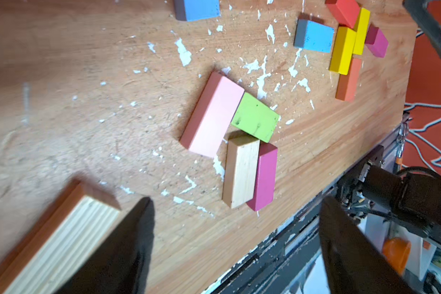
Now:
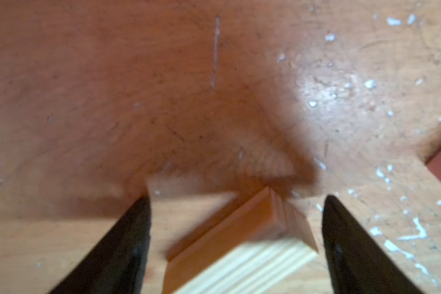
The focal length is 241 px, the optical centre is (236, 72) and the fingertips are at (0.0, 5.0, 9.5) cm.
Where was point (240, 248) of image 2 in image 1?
[71, 214]
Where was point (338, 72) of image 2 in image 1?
[112, 100]
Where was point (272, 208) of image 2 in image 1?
[84, 192]
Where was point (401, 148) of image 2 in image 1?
[163, 135]
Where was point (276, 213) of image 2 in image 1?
[88, 192]
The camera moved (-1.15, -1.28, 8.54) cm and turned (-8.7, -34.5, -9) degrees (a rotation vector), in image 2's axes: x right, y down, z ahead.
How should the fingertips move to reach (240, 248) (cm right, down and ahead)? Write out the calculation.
Same point in image 1: (71, 214)
Lens distortion: small
Corrected for the turn = (71, 214) rotated by (8.7, 34.5, 9) degrees = (228, 137)
Parallax in y = 137 − 248 = -111 px
Pixels from centre = 137 − 72 = 65 px
Depth = (focal length × move down − pixels from centre × move ahead) / parallax = (241 × (-1.28) − 65 × 8.54) / (-111) = (-308.48 − 555.1) / (-111) = -863.58 / (-111) = 7.8 cm
Right of the camera ≈ 0.1 cm
Down from the camera ≈ 5.3 cm
Offset = (right, down, depth) − fingertips = (0.1, 5.3, 7.8) − (0.0, 5.0, 9.5) = (0.1, 0.3, -1.7) cm
If I closed now, would that point be between the fingertips? yes
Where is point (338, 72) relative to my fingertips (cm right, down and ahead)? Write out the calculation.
Same point in image 1: (112, 100)
Lens distortion: small
Corrected for the turn = (112, 100) rotated by (8.7, 34.5, 9) degrees = (267, 55)
Parallax in x = 267 − 338 = -71 px
Pixels from centre = 267 − 236 = 31 px
Depth = (focal length × move right − pixels from centre × move ahead) / parallax = (241 × (-1.15) − 31 × 8.54) / (-71) = (-277.15 − 264.74) / (-71) = -541.89 / (-71) = 7.6 cm
Right of the camera = (x − centre x) × depth / focal length = (338 − 236) × 7.6 / 241 = 3.2 cm
Down from the camera = (y − centre y) × depth / focal length = (72 − 72) × 7.6 / 241 = 0.0 cm
Offset = (right, down, depth) − fingertips = (3.2, 0.0, 7.6) − (0.0, 5.0, 9.5) = (3.2, -5.0, -1.9) cm
If I closed now, would that point be between the fingertips? no
